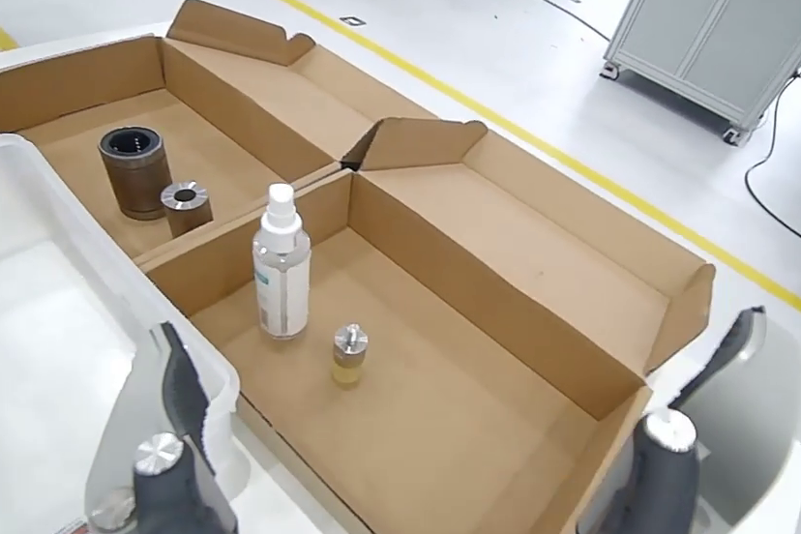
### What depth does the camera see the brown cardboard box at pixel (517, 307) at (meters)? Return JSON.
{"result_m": 0.394}

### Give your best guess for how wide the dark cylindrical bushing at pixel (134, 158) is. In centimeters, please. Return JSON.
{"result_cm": 5.0}

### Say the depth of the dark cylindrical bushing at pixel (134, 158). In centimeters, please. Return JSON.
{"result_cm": 38.8}

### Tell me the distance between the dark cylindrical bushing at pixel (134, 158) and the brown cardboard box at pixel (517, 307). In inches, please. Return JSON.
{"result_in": 13.8}

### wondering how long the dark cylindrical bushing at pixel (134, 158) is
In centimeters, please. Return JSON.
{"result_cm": 8.4}

